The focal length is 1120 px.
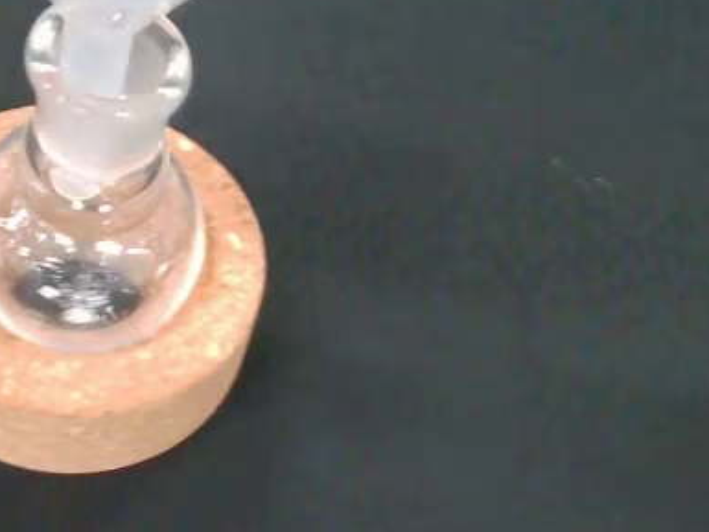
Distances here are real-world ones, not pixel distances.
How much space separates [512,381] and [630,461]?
0.032 meters

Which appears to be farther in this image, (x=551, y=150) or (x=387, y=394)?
(x=551, y=150)

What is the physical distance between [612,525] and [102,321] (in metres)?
0.125

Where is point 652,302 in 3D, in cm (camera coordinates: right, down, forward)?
(7.7, 1.0, 29.9)

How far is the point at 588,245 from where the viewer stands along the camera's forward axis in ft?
0.998

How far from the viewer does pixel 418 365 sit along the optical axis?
0.270m

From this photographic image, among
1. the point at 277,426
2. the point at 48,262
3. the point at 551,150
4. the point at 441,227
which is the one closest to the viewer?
the point at 48,262

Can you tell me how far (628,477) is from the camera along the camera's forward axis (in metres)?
0.268

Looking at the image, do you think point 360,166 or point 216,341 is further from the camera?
point 360,166

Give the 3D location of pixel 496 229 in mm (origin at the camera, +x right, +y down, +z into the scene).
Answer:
(37, -10, 300)

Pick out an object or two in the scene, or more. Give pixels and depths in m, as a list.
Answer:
- flask [78, 238]: 0.213 m

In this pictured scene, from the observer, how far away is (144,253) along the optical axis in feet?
0.722

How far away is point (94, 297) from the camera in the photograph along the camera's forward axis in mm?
217

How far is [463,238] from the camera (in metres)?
0.295

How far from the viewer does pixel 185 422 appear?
235 millimetres

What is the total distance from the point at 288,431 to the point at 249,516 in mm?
22

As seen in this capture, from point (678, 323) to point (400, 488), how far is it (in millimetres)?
93

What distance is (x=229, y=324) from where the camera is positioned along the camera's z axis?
0.748 ft
